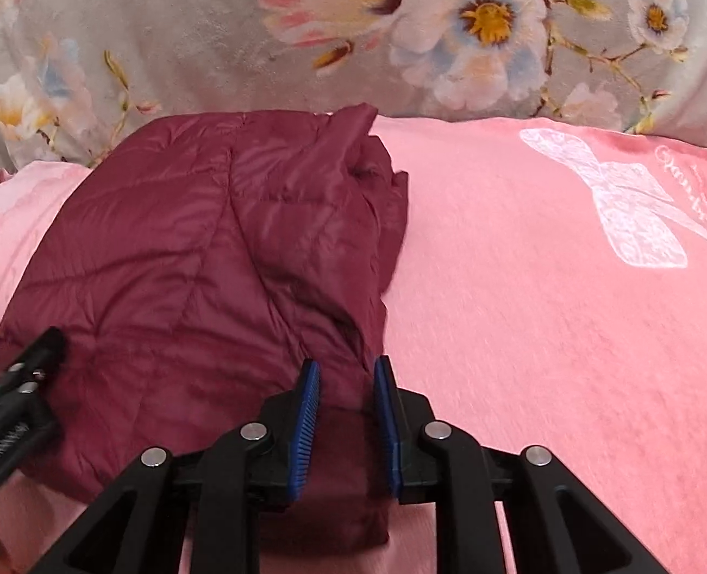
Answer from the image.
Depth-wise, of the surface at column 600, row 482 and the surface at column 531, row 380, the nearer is the surface at column 600, row 482.
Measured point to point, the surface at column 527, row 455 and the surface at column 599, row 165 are 41.4 cm apart.
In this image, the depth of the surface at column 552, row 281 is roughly 19.1 cm.
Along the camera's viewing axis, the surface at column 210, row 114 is 22.3 cm out.
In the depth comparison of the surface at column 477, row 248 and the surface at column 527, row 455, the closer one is the surface at column 527, row 455.
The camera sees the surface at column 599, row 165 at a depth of 31.5 cm.
